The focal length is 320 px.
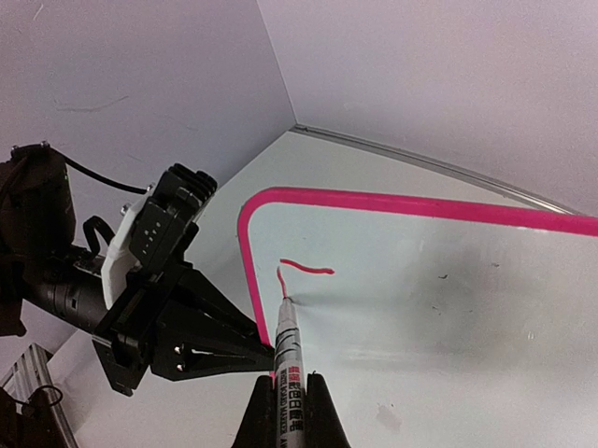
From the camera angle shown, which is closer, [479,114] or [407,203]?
[407,203]

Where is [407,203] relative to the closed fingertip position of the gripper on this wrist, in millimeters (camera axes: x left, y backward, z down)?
(-42, -23, -59)

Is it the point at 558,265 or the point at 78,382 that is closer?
the point at 558,265

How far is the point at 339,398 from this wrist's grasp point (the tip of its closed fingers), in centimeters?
11.5

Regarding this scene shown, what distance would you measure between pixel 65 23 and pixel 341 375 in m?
0.549

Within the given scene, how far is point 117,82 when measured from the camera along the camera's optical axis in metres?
0.428

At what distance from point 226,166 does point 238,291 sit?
0.300 meters

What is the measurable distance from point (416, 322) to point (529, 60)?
39.5 centimetres

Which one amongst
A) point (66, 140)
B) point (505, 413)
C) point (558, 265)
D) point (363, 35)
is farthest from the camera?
point (363, 35)

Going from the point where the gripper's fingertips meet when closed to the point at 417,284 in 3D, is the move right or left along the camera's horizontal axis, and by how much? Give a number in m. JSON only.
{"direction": "right", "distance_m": 0.051}

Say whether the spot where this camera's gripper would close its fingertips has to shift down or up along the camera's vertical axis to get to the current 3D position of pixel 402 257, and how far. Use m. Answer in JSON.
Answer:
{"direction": "up", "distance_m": 0.038}

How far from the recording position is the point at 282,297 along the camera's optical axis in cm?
16.9

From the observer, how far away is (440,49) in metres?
0.388

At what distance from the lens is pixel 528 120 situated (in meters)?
0.362

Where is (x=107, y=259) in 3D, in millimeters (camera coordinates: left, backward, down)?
(99, -153, 19)

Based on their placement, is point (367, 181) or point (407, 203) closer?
point (407, 203)

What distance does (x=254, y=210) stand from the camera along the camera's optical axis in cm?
15.3

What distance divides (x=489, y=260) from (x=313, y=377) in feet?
0.261

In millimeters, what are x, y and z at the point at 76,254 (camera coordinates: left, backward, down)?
(152, -191, 21)

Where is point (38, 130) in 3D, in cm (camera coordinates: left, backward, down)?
(37.9, -36.4, -14.1)

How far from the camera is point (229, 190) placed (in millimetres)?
621

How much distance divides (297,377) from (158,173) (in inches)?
21.04

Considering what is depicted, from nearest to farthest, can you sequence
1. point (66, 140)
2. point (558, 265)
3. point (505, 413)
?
point (558, 265) → point (505, 413) → point (66, 140)

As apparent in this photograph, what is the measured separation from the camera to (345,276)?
14.4 centimetres

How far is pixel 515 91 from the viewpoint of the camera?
0.347m

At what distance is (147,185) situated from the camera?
53.7cm

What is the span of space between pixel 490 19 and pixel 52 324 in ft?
2.792
